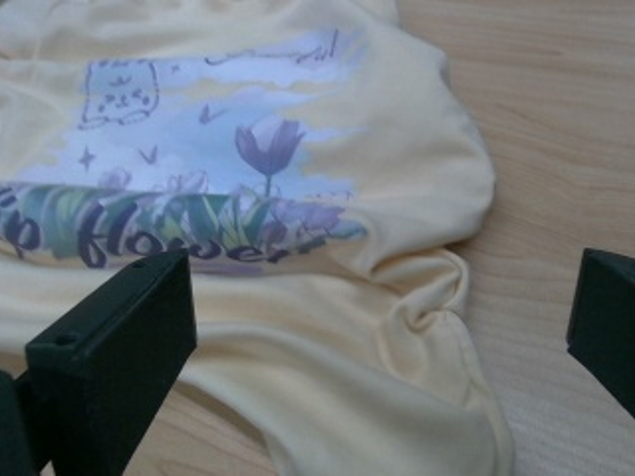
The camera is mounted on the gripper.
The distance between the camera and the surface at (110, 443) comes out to 6.7 centimeters.
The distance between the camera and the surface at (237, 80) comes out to 27.0 centimeters.
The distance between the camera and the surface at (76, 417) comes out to 6.3 centimeters.
